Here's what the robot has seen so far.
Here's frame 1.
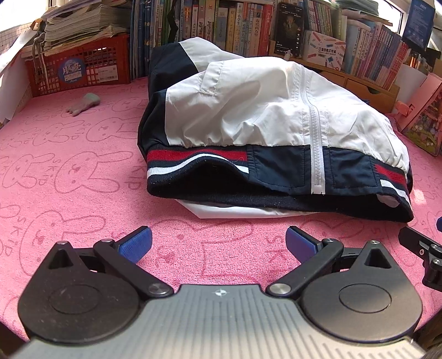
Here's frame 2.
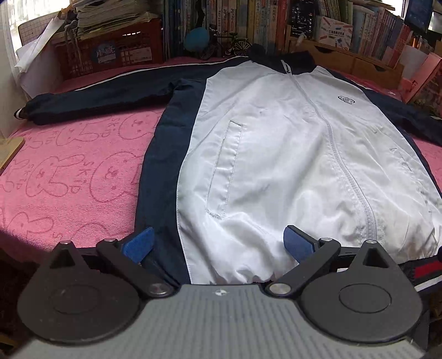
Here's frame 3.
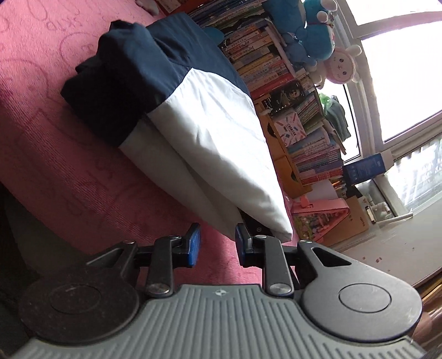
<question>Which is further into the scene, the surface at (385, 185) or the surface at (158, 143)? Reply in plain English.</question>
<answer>The surface at (385, 185) is more distant.</answer>
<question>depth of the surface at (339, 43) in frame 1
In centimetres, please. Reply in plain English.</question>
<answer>Close to 39.4 cm.</answer>
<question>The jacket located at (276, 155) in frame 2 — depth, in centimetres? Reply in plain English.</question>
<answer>Maybe 20.6 cm.</answer>
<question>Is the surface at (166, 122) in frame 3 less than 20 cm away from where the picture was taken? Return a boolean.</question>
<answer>True</answer>
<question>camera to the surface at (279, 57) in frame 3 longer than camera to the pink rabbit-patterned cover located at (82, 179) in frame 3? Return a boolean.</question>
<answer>True</answer>
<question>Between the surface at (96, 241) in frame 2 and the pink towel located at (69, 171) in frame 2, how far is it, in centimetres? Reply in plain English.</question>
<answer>I'd say 11.8 cm.</answer>
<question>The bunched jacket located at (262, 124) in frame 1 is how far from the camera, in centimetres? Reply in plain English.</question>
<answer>The bunched jacket located at (262, 124) in frame 1 sits about 19.9 cm away.</answer>
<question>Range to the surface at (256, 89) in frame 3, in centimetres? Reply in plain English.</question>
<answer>Around 63.6 cm.</answer>
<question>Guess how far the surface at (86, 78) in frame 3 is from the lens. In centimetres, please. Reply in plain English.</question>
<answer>9.5 cm or so.</answer>
